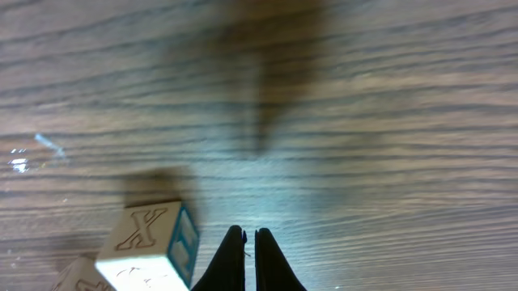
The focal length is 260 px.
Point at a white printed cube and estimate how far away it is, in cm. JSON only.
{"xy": [146, 258], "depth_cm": 10.4}
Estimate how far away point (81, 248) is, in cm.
14.7
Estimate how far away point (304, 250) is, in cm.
14.8
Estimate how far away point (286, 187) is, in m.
0.121
